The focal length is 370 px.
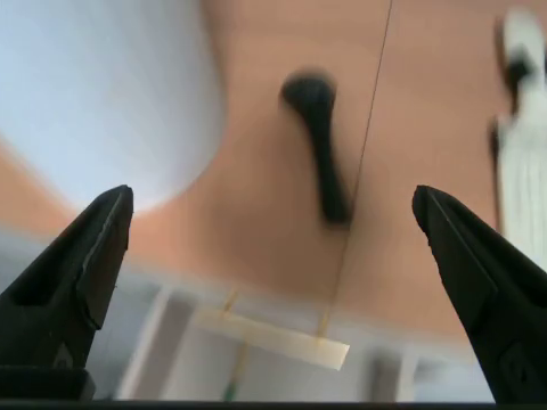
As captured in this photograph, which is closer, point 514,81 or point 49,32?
point 49,32

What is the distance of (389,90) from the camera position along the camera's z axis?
32.2 cm

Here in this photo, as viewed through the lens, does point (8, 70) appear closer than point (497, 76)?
Yes

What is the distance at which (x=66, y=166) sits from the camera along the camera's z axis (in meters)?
0.245

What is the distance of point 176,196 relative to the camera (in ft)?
0.960

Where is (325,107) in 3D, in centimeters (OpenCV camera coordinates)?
(4.2, -8.0, 31.0)

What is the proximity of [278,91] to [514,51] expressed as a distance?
8.31 inches

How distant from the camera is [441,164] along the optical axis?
28.9 centimetres

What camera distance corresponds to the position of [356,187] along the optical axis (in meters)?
0.286

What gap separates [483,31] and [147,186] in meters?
0.336

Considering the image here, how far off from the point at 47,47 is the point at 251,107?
0.178 m

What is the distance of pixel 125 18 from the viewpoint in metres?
0.188

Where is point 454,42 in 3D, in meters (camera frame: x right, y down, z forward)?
(0.164, -0.148, 0.350)

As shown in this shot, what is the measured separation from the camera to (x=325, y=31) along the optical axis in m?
0.363

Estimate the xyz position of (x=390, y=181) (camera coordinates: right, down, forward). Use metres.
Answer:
(0.087, -0.017, 0.285)

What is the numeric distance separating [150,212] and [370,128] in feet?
0.611

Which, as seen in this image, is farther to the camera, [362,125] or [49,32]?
[362,125]

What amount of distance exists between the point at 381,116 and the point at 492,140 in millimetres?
86

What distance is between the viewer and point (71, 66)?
181 millimetres

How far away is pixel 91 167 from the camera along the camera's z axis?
0.818 ft

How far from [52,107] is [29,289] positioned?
0.154 metres
